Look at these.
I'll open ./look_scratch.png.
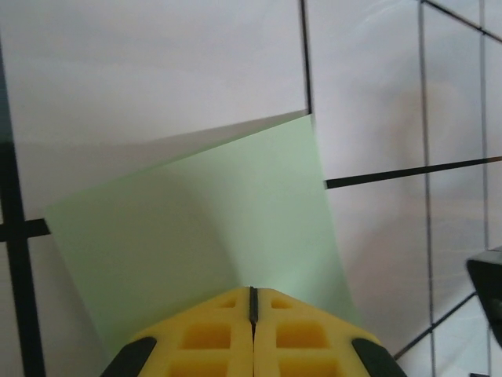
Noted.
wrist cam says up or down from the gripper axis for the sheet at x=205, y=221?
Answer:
Up
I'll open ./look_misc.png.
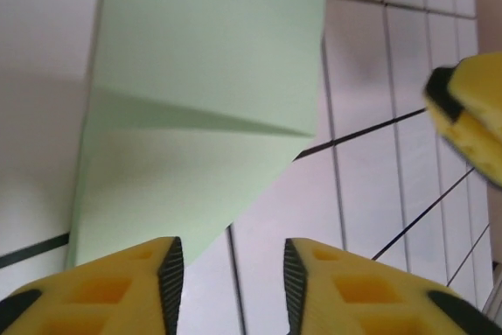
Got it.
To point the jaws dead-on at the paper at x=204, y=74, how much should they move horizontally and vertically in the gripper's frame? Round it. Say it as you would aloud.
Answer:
Left one inch, up one inch
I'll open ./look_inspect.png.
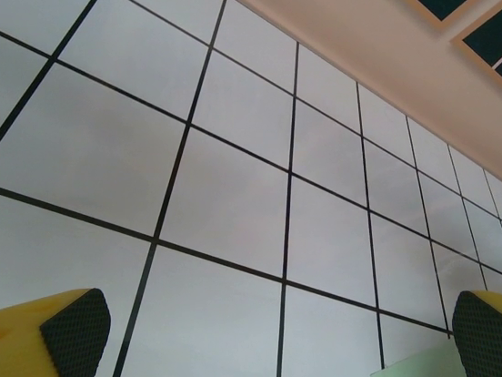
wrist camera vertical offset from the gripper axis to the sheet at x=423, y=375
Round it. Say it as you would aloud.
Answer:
Down nine inches
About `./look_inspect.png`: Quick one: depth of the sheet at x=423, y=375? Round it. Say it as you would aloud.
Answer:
Twelve inches
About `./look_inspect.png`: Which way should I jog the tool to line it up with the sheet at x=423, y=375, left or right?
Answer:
Right
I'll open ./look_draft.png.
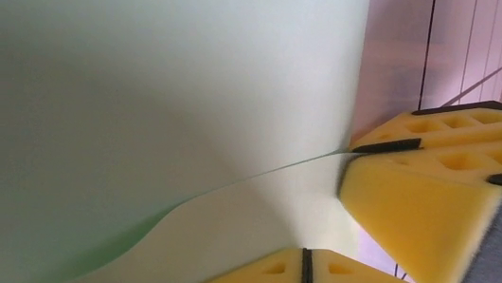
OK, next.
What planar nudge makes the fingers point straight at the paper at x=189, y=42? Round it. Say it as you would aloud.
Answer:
Left one inch, up two inches
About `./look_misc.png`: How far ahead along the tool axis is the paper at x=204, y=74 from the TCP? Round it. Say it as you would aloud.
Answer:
Three inches
